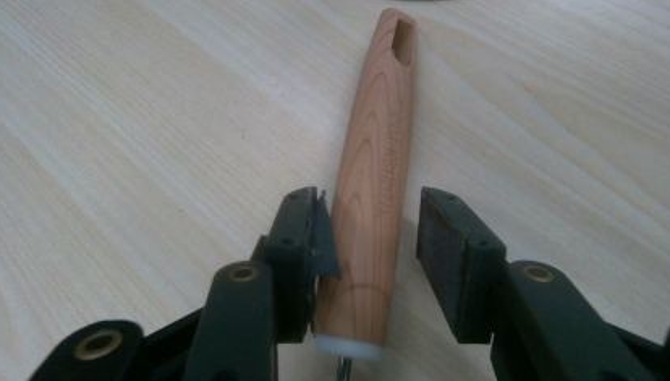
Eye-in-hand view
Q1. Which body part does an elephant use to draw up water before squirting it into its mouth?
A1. An elephant uses its trunk to draw up water.

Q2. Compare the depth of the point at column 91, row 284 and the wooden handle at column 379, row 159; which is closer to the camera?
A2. It's the wooden handle at column 379, row 159.

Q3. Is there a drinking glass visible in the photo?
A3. No, there is not.

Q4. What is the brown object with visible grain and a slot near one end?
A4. A utensil or tool handle.

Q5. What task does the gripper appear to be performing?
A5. The gripper appears to be positioned to grasp an object lying between its jaws.

